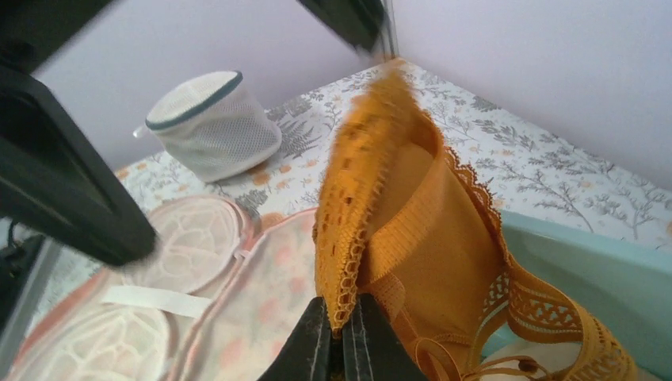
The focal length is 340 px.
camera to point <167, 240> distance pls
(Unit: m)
Point <167, 240> sits about 0.453 m away.

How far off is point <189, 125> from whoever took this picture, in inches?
About 18.4 in from the camera.

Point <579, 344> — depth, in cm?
Maybe 13.4 cm.

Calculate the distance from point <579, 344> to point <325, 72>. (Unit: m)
Approximately 0.742 m.

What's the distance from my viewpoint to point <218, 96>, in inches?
Approximately 18.2 in.

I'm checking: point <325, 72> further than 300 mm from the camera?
yep

